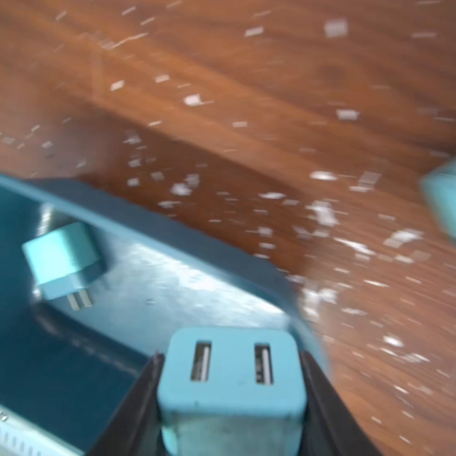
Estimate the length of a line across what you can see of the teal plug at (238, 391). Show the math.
True span ≈ 3.8 cm
Edge pixels: (157, 391), (306, 391)
Apparent span = 306 - 157 = 149 px
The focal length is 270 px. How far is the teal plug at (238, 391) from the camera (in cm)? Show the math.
Depth = focal length * true span / apparent span = 270 * 3.8 / 149 = 6.9 cm
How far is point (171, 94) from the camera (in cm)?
17.7
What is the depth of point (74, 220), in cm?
22.2
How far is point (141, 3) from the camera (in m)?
0.169
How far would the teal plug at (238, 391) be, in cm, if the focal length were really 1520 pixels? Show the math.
Depth = focal length * true span / apparent span = 1520 * 3.8 / 149 = 38.8 cm
